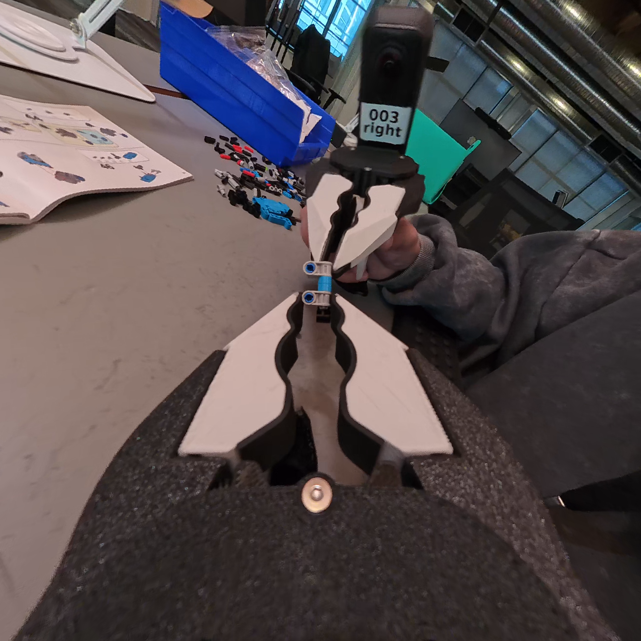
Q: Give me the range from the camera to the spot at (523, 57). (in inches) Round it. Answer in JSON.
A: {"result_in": 168}
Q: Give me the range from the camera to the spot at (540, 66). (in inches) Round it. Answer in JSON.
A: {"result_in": 161}
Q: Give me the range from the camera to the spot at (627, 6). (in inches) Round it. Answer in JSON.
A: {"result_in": 119}
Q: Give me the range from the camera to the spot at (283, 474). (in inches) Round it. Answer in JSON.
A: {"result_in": 6}
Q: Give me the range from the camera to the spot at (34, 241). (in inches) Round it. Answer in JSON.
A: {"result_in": 7}
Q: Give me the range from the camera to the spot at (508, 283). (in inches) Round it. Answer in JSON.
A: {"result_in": 14}
